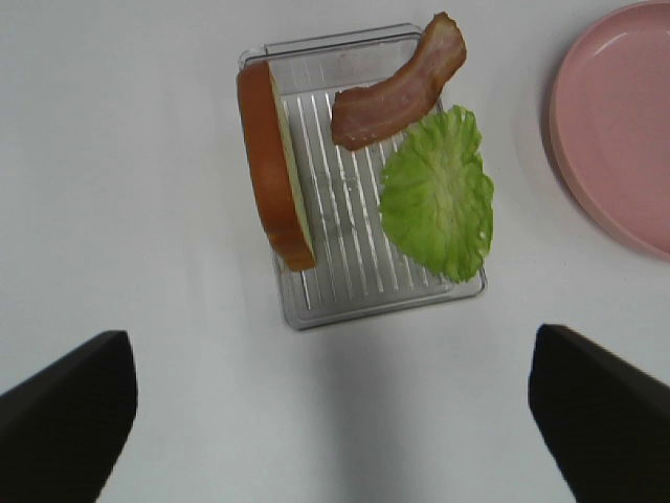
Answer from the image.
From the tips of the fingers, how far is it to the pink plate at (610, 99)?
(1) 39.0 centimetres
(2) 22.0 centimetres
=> (1) 39.0 centimetres
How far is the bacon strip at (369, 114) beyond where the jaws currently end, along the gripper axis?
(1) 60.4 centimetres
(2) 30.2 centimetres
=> (2) 30.2 centimetres
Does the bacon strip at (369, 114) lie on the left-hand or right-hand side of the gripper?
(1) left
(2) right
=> (2) right
